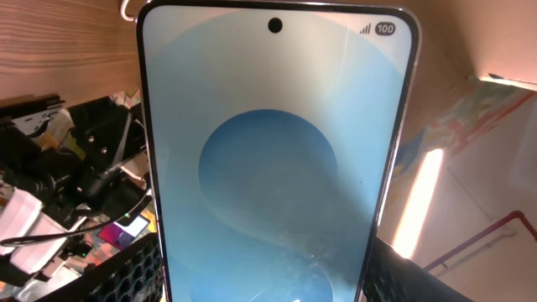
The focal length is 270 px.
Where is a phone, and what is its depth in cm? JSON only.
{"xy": [277, 78], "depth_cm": 7.0}
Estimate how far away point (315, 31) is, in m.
0.066
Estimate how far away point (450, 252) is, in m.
1.624
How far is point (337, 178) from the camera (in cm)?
7.9
